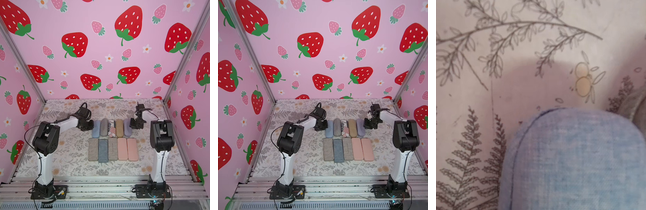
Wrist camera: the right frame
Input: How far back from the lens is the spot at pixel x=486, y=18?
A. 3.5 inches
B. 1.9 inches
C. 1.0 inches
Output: A. 3.5 inches
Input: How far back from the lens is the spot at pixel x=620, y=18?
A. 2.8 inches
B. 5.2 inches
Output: B. 5.2 inches
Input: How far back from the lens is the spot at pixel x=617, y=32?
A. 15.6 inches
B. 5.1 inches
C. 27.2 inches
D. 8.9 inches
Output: B. 5.1 inches
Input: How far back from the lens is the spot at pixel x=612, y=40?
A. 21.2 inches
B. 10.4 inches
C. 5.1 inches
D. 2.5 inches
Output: C. 5.1 inches
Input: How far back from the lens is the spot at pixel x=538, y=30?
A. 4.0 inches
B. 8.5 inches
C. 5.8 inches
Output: A. 4.0 inches
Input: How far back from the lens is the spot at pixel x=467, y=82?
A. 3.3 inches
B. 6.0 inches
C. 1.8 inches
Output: A. 3.3 inches
